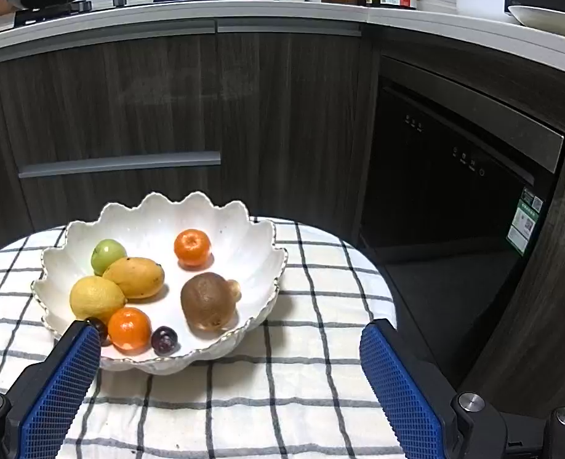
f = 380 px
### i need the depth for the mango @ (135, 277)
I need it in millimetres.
about 405 mm

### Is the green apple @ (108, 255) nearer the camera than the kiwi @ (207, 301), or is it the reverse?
the kiwi

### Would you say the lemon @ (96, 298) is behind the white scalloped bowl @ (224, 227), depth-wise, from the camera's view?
nope

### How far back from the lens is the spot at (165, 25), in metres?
about 0.767 m

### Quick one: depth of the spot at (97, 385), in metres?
about 0.326 m

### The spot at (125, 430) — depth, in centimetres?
about 28.7 cm

